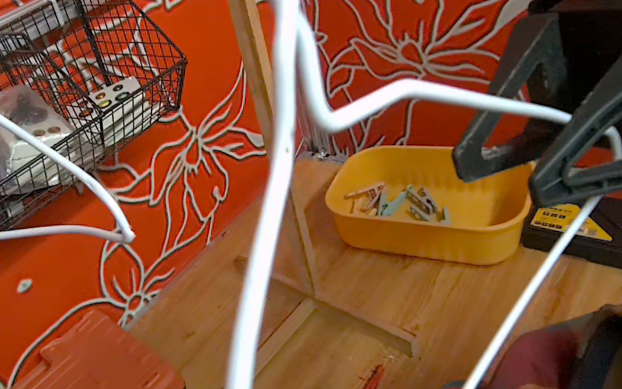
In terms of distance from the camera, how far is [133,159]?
68.5 cm

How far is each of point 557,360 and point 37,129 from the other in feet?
1.41

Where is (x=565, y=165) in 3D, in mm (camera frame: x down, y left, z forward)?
(-10, -94, 220)

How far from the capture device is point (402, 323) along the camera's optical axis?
0.62 m

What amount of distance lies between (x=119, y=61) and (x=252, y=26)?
26.5 centimetres

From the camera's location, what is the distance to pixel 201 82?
0.77 m

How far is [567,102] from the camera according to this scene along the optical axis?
275 millimetres

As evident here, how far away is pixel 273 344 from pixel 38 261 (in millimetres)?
306

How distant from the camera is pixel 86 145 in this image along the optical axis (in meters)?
0.45

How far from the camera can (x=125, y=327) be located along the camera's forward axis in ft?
2.27

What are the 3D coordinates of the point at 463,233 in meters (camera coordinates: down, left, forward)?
(0.044, -0.170, 0.642)

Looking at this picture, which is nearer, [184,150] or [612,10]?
[612,10]

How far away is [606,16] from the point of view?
0.25 m

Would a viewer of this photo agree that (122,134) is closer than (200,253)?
Yes

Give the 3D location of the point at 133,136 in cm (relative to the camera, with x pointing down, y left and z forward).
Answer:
(-5.7, 18.6, 51.3)

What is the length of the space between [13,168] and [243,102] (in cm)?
49.0

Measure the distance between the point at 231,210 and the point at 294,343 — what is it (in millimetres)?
312

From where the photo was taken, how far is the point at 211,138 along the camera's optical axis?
0.81 m

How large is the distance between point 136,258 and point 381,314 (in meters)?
0.35

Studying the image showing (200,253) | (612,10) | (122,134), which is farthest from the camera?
(200,253)

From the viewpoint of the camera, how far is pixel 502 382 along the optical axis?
0.33 meters

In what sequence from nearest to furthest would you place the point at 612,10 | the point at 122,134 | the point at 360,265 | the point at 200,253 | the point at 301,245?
the point at 612,10 → the point at 122,134 → the point at 301,245 → the point at 360,265 → the point at 200,253

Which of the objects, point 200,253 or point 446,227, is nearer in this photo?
point 446,227
